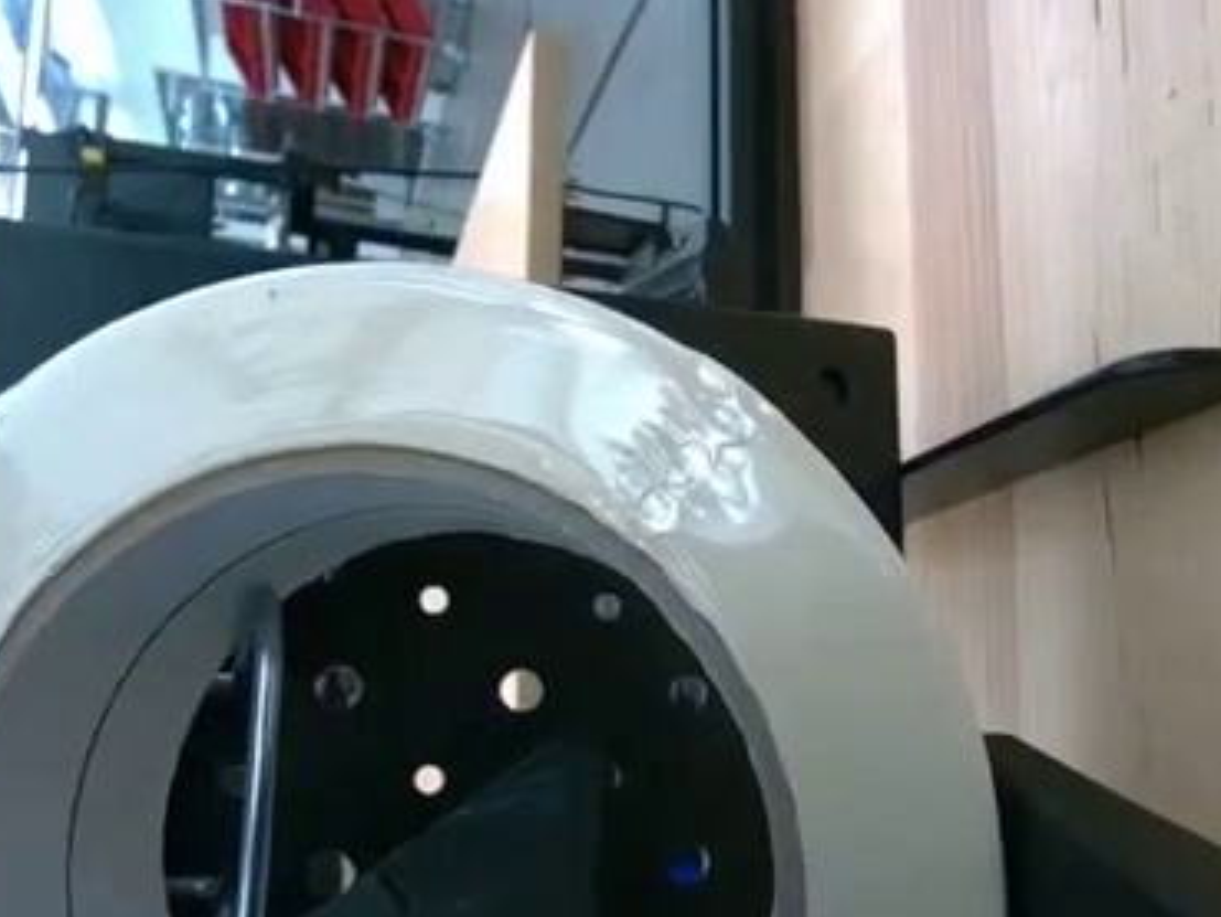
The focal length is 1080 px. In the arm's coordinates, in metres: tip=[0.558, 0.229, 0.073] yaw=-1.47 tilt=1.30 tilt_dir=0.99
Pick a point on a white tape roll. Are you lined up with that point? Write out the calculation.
White tape roll: pixel (861, 660)
Going straight down, the gripper lands at: (802, 787)
Offset right in the picture ≈ 0.028 m
Offset up in the picture ≈ 0.006 m
Picture right, in the arm's axes = (cos(yaw), sin(yaw)) = (cos(-1.47), sin(-1.47)) = (0.101, -0.995)
Picture up, in the arm's axes = (-sin(yaw), cos(yaw)) = (0.995, 0.101)
Move = offset right × picture right + offset up × picture up = 0.028 × (0.101, -0.995) + 0.006 × (0.995, 0.101) = (0.009, -0.027) m
New position = tip + move = (0.558, 0.229) + (0.009, -0.027) = (0.567, 0.202) m
Distance to move = √(0.009² + (-0.027)²) = 0.028 m
Lined up (within 0.02 m)? 0.028 ≥ 0.02, so no
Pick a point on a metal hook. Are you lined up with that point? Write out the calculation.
Metal hook: pixel (256, 792)
Going straight down, the gripper lands at: (802, 787)
Offset right in the picture ≈ -0.039 m
Offset up in the picture ≈ 0.002 m
Picture right, in the arm's axes = (cos(yaw), sin(yaw)) = (cos(-1.47), sin(-1.47)) = (0.101, -0.995)
Picture up, in the arm's axes = (-sin(yaw), cos(yaw)) = (0.995, 0.101)
Move = offset right × picture right + offset up × picture up = -0.039 × (0.101, -0.995) + 0.002 × (0.995, 0.101) = (-0.002, 0.039) m
New position = tip + move = (0.558, 0.229) + (-0.002, 0.039) = (0.556, 0.268) m
Distance to move = √((-0.002)² + 0.039²) = 0.039 m
Lined up (within 0.02 m)? 0.039 ≥ 0.02, so no
